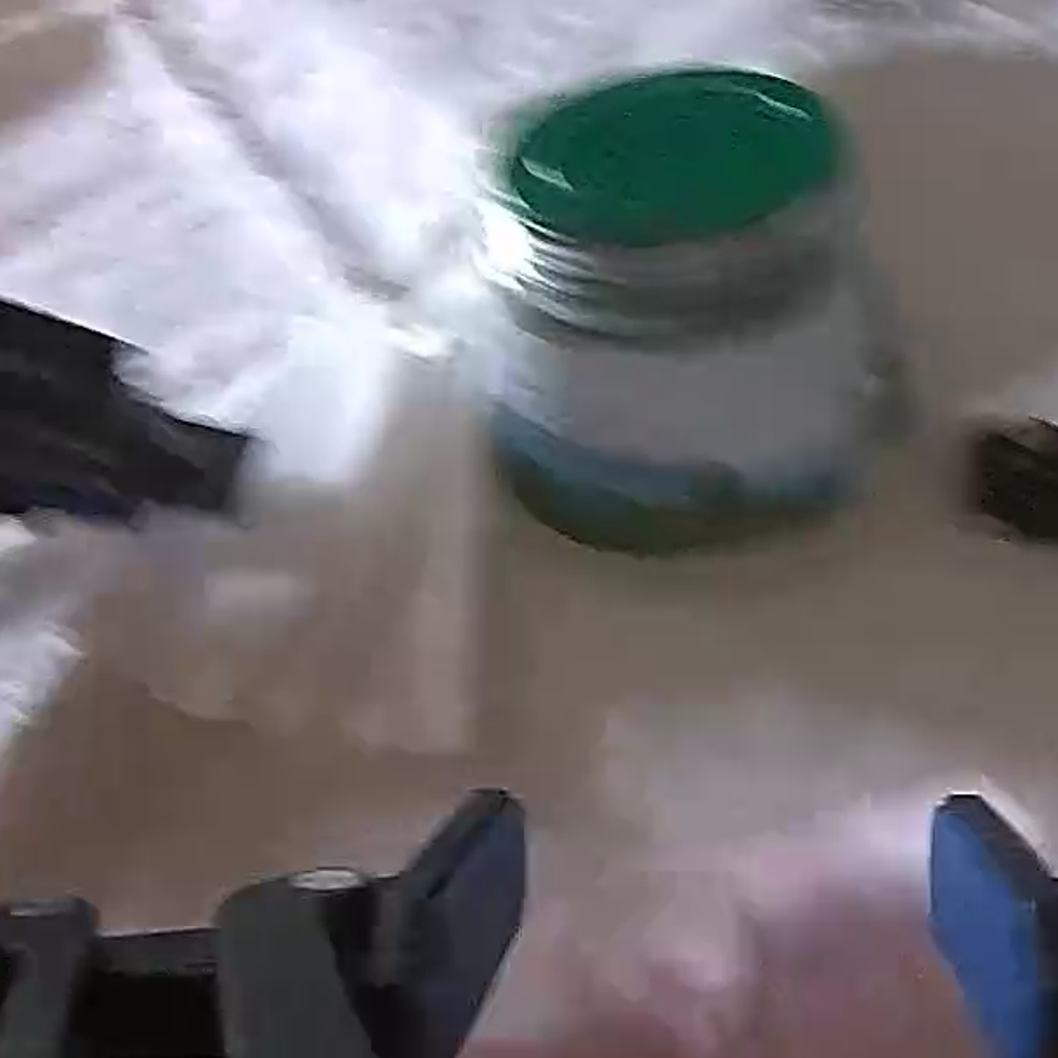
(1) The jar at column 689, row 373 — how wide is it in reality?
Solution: 7.1 cm, roughly.
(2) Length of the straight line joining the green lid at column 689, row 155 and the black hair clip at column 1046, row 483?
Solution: Somewhere around 9.8 cm.
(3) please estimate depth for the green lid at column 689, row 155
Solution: I'd estimate 23.1 cm.
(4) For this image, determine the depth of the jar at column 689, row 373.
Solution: Looks like 22.7 cm.
